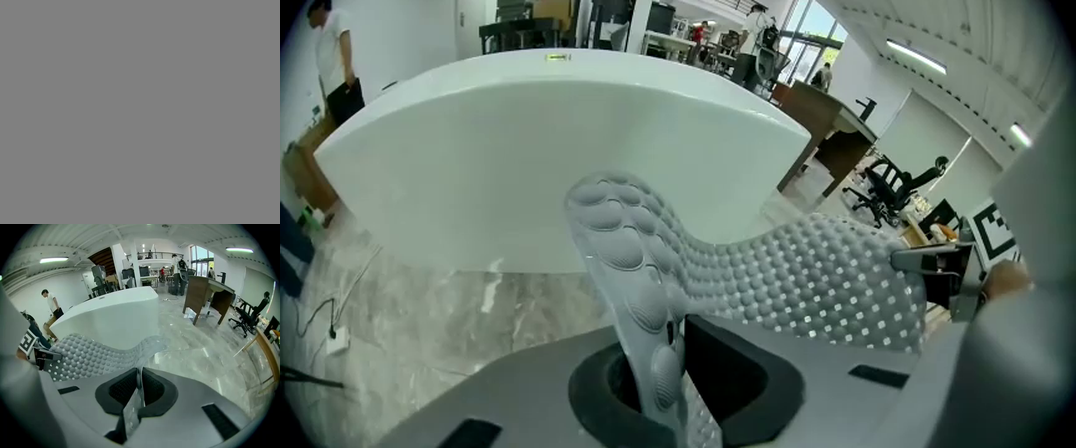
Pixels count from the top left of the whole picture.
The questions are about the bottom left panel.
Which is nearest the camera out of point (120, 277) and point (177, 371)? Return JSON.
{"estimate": "point (177, 371)"}
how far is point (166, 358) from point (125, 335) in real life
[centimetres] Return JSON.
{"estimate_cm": 48.0}
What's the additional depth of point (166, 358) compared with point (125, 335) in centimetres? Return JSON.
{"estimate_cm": 17.3}
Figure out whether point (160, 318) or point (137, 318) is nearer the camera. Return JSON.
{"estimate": "point (137, 318)"}
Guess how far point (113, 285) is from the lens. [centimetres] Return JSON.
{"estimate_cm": 251.5}
